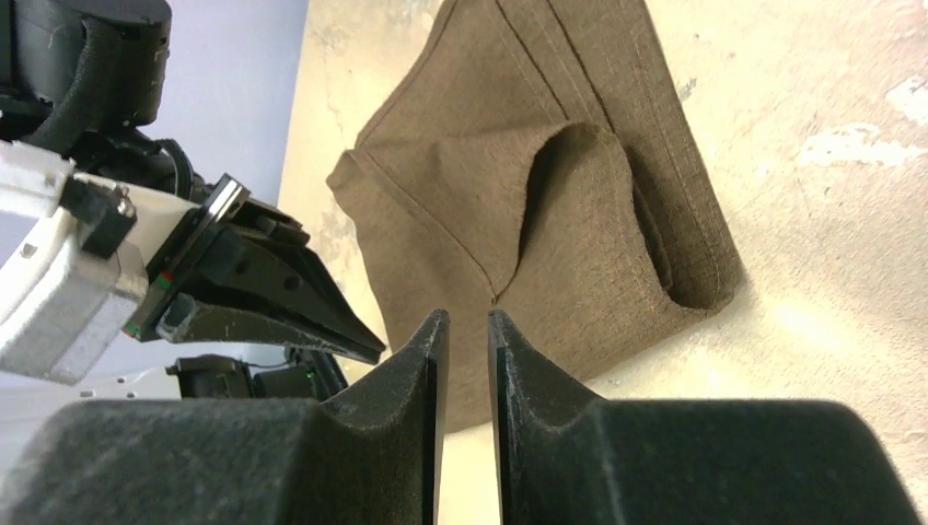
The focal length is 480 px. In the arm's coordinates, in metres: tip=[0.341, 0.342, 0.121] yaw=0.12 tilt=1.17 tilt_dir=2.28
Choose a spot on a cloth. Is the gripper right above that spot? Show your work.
Cloth: at (520, 186)
Spot straight below the gripper: (630, 303)
Error right in the image: about -0.056 m
Error up in the image: about 0.055 m
Image right, in the arm's axes = (cos(yaw), sin(yaw)) = (cos(0.12), sin(0.12)) = (0.993, 0.120)
Image up, in the arm's axes = (-sin(yaw), cos(yaw)) = (-0.120, 0.993)
Move = error right * image right + error up * image up = -0.056 * (0.993, 0.120) + 0.055 * (-0.120, 0.993) = (-0.062, 0.048) m
New position = tip + move = (0.341, 0.342) + (-0.062, 0.048) = (0.279, 0.390) m
Length of the move = sqrt((-0.062)^2 + 0.048^2) = 0.078 m
Lined up (within 0.02 m)? 0.078 >= 0.02, so no
